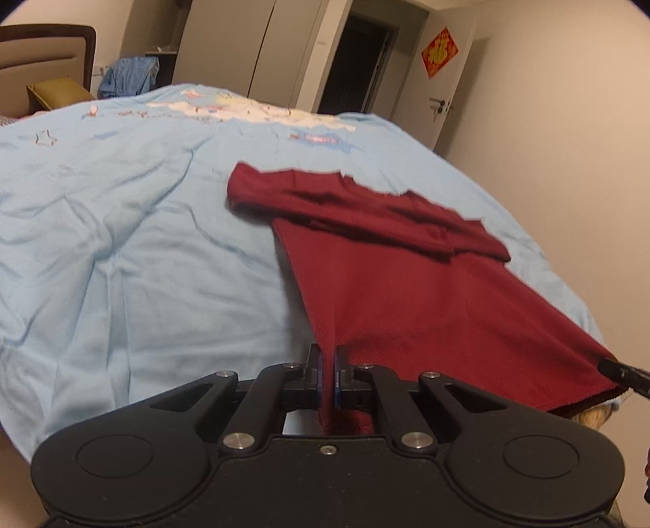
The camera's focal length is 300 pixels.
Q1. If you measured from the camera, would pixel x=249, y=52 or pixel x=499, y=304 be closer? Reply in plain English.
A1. In the comparison between pixel x=249, y=52 and pixel x=499, y=304, the closer to the camera is pixel x=499, y=304.

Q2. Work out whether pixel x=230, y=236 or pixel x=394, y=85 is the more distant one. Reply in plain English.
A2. Seen from the camera, of pixel x=230, y=236 and pixel x=394, y=85 the further one is pixel x=394, y=85.

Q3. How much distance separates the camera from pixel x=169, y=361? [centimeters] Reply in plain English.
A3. In camera coordinates, pixel x=169, y=361 has a depth of 20 cm.

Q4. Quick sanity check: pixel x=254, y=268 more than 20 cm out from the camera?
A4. yes

